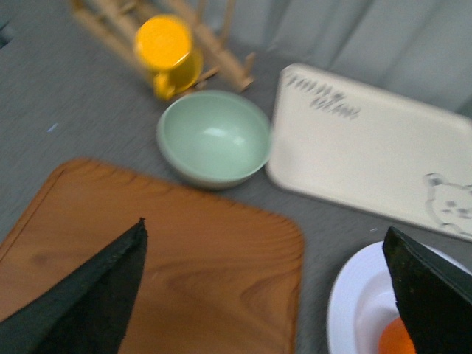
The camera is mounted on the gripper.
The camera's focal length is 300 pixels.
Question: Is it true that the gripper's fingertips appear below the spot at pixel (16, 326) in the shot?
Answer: Nope

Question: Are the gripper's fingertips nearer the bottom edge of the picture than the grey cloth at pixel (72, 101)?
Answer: Yep

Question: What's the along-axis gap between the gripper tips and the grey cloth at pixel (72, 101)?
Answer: 0.334 m

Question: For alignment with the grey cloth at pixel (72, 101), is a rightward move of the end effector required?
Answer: Nope

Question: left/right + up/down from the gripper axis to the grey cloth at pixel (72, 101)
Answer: 0.239 m left and 0.041 m down

